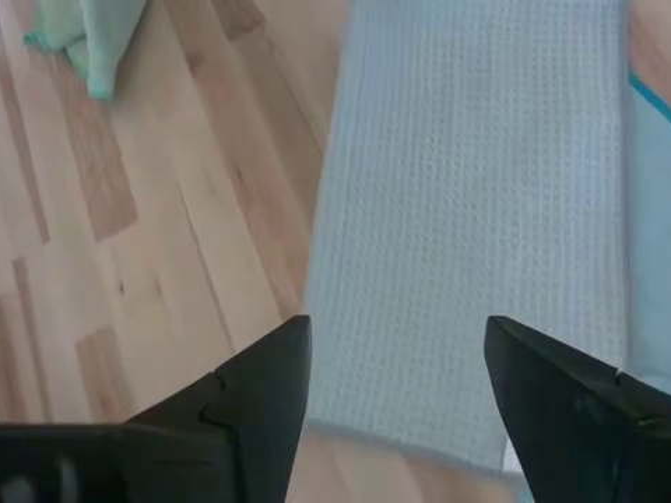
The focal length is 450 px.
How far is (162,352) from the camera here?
0.36m

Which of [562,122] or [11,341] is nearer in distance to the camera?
[562,122]

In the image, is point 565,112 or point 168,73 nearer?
point 565,112

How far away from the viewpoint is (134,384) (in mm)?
364

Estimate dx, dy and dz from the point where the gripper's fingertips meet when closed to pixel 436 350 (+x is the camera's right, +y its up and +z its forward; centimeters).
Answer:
(5.3, -4.8, 19.7)

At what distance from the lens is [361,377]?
0.32m

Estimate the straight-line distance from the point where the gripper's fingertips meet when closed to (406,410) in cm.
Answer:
21.5

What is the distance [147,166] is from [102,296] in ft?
0.39

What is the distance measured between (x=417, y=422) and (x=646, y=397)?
0.25 metres

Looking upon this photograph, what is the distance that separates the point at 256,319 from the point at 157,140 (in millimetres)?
190

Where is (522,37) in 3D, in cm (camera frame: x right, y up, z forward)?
(14.1, 16.2, 33.6)

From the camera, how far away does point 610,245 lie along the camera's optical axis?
0.29 m

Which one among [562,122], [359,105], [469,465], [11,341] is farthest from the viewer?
[11,341]

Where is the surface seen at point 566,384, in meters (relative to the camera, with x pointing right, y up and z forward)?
(0.037, -0.021, 0.070)

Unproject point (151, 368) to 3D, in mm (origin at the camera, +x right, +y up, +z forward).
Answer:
(-144, -92, 364)

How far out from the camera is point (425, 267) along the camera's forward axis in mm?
319

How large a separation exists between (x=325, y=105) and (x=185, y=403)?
33.6cm

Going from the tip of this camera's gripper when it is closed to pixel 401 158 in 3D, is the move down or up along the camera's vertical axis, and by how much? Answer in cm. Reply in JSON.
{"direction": "up", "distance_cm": 8.9}

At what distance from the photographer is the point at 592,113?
0.31 metres

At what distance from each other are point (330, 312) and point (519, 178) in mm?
165

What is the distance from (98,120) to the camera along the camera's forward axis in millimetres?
434

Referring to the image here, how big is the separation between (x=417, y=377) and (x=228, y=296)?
156mm

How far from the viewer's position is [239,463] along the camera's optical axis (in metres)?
0.06

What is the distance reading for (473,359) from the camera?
297 millimetres

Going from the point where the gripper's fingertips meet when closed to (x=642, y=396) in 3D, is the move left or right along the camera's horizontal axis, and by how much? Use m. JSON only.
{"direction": "right", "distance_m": 0.029}

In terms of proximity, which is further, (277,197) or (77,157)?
(77,157)

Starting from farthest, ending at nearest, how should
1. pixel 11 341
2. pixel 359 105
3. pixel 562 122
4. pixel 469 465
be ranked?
pixel 11 341
pixel 359 105
pixel 562 122
pixel 469 465
